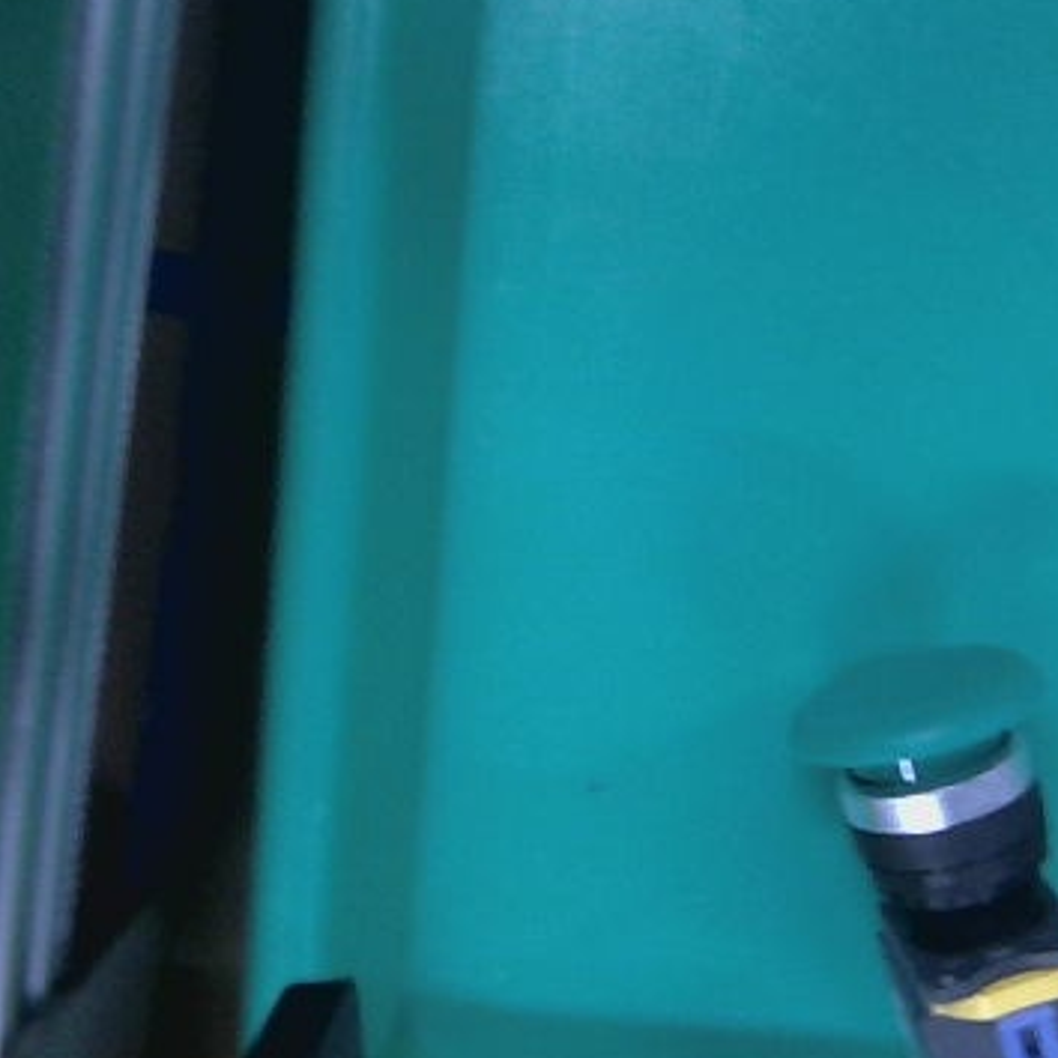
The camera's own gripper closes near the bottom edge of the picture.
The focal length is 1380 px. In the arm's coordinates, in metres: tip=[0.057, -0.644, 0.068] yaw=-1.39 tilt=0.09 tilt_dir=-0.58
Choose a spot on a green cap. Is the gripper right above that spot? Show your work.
Green cap: at (922, 706)
Spot straight below the gripper: (722, 849)
Gap right in the picture ≈ 0.027 m
Gap up in the picture ≈ 0.028 m
Picture right, in the arm's axes = (cos(yaw), sin(yaw)) = (cos(-1.39), sin(-1.39)) = (0.180, -0.984)
Picture up, in the arm's axes = (-sin(yaw), cos(yaw)) = (0.984, 0.180)
Move = gap right · picture right + gap up · picture up = 0.027 · (0.180, -0.984) + 0.028 · (0.984, 0.180) = (0.032, -0.022) m
Target = tip + move = (0.057, -0.644) + (0.032, -0.022) = (0.089, -0.666) m
Length of the move = √(0.032² + (-0.022)²) = 0.039 m
Lined up (within 0.02 m)? 0.039 ≥ 0.02, so no
